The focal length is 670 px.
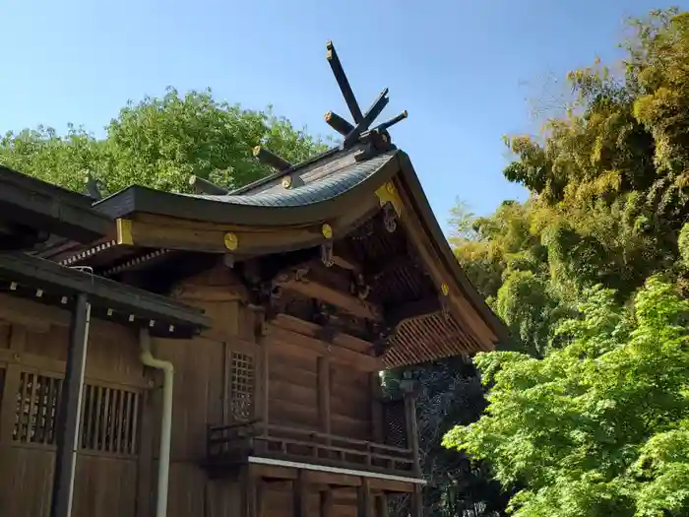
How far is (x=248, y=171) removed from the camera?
27.8 meters

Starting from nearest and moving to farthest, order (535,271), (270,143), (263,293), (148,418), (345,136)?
(148,418)
(263,293)
(345,136)
(535,271)
(270,143)

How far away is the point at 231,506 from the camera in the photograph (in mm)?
7500

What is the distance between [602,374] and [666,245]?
31.7 ft

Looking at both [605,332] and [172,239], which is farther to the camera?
[605,332]

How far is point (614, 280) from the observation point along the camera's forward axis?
57.0 feet

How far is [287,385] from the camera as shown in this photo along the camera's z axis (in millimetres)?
8922

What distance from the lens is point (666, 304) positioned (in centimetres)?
910

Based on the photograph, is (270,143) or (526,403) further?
(270,143)

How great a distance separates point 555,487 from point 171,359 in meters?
5.03

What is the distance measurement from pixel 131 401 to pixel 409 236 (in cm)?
448

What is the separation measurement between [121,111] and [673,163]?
21368 mm

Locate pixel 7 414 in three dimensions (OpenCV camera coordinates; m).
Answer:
(-2.89, 1.33, 5.77)

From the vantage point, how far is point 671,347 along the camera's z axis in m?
8.77

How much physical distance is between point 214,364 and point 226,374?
20cm

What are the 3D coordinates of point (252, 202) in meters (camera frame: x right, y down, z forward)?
(-0.97, -0.59, 7.12)

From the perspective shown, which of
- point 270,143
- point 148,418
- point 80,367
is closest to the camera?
point 80,367

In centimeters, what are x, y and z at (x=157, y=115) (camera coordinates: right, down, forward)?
(-762, -583, 2753)

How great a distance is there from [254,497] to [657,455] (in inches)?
175

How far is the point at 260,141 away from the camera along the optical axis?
29.2 m

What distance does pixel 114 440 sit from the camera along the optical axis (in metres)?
6.58

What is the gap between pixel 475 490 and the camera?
23.7 m

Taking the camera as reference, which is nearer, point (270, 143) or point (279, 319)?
point (279, 319)
